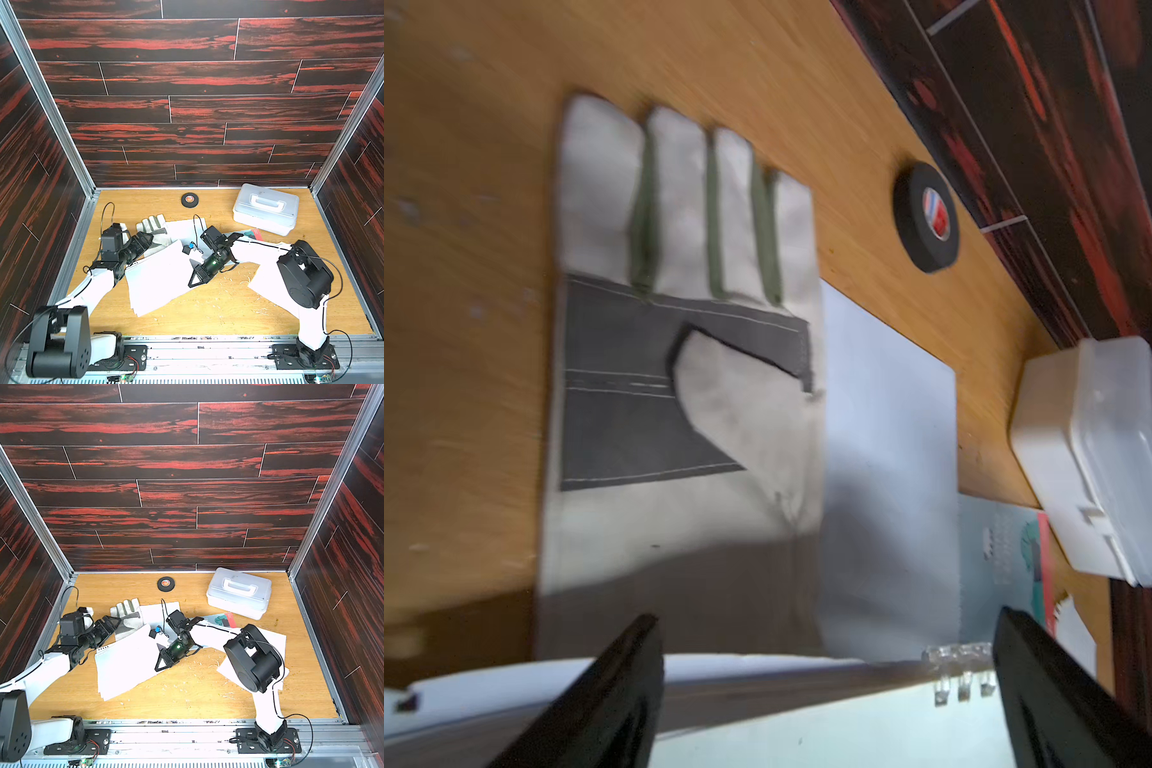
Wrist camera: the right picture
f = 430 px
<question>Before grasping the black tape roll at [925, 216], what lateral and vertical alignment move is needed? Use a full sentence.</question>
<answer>Move 9.1 cm to the right and 4.3 cm up to align with the black tape roll at [925, 216].</answer>
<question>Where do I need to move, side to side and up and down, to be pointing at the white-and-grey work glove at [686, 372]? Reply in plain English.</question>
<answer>6.3 cm to the left and 0.2 cm up to line up with the white-and-grey work glove at [686, 372].</answer>
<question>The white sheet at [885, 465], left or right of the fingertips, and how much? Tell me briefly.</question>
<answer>Should be 4.7 cm to the right.</answer>
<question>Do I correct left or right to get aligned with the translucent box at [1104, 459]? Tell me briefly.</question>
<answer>Right.</answer>
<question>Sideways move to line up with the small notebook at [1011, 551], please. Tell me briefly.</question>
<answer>My estimate is 19.5 cm to the right.</answer>
